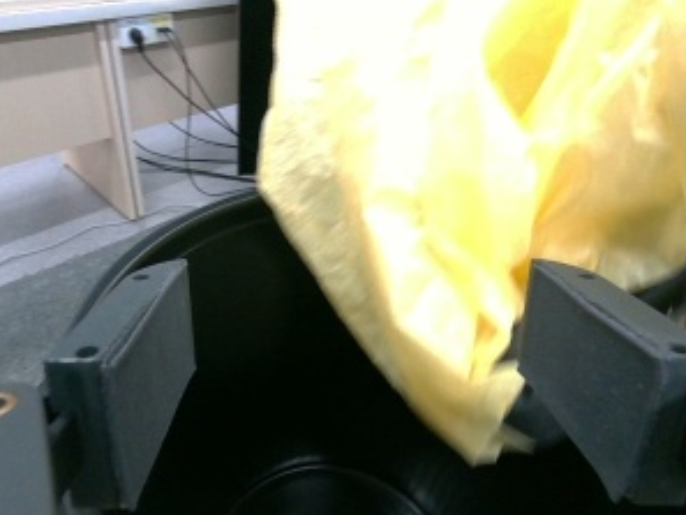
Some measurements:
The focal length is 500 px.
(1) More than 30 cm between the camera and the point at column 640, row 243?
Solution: No.
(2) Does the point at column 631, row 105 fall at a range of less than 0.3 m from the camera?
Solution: Yes.
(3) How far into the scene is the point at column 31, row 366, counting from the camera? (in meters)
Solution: 1.220 m.
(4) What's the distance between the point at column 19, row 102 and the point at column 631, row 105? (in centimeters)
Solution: 156.7 cm.
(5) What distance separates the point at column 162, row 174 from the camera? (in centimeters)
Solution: 199.8 cm.
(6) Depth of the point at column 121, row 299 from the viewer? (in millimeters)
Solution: 82 mm.
